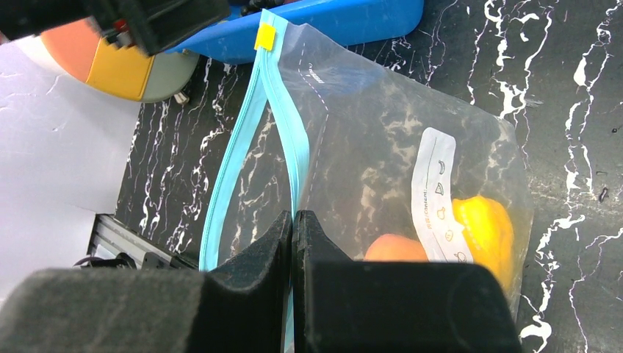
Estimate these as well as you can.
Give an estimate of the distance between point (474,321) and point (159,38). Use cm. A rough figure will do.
27 centimetres
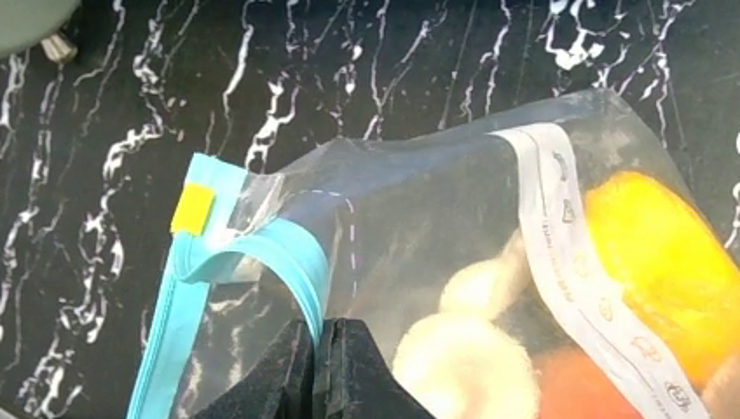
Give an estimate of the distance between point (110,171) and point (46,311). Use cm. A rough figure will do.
12 centimetres
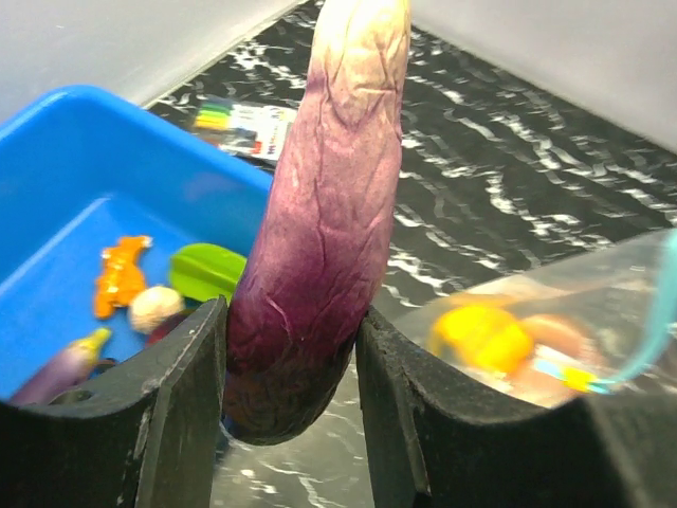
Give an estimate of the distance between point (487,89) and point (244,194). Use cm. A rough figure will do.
45 centimetres
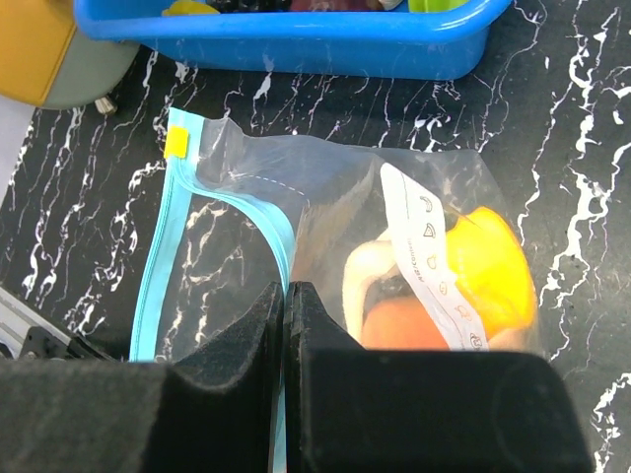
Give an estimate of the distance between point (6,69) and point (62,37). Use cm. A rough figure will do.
6 centimetres
